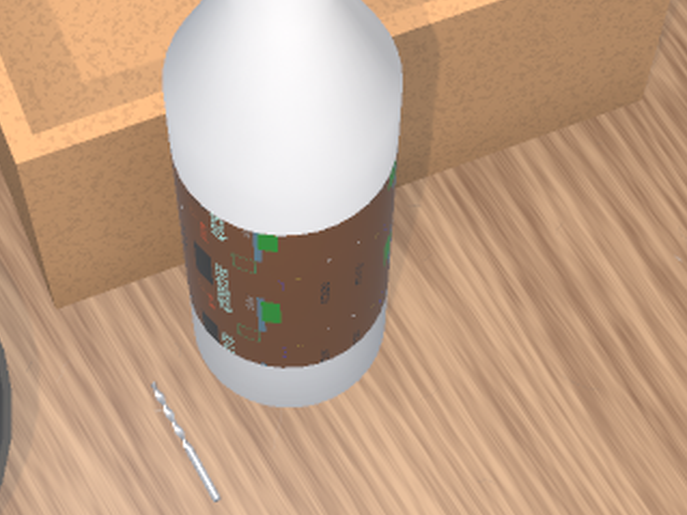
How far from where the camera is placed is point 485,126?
834mm

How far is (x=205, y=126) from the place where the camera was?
0.64 metres

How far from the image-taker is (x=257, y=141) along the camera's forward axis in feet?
2.07

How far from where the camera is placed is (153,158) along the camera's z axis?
0.75 metres

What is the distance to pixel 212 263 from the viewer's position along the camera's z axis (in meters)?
0.71

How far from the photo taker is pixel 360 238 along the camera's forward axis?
69.7cm

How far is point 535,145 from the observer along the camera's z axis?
86.1 centimetres
